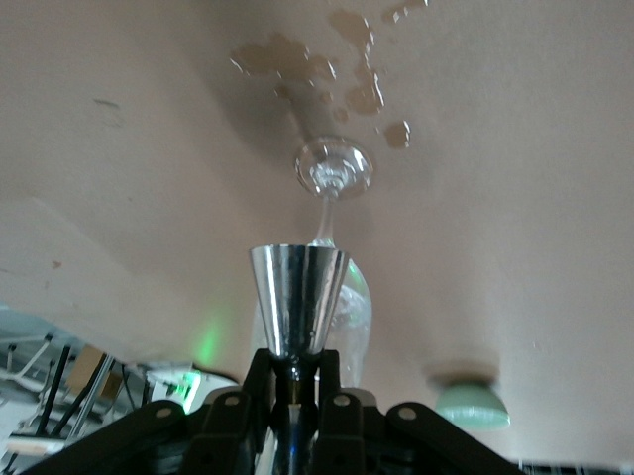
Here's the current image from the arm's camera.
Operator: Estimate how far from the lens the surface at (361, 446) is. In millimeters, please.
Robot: about 90 millimeters
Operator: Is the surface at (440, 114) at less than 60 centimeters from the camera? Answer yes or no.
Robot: yes
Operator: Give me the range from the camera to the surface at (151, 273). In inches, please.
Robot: about 20.8 inches
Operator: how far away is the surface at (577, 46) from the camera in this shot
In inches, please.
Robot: about 9.3 inches
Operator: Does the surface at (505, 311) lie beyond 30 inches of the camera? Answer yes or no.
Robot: no
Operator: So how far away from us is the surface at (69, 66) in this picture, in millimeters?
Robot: about 290 millimeters
